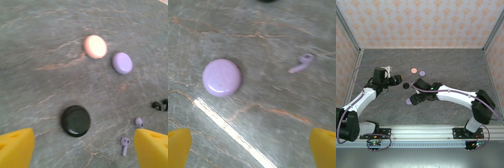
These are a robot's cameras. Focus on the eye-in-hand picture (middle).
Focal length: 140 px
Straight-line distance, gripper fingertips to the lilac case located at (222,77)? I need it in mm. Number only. 92
